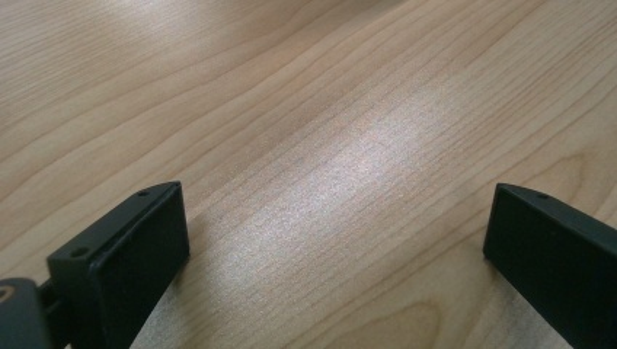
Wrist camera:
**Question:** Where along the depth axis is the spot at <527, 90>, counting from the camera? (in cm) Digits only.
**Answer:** 13.0

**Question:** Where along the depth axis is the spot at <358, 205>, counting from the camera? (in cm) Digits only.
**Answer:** 10.9

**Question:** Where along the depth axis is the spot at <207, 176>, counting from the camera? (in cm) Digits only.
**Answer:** 11.4

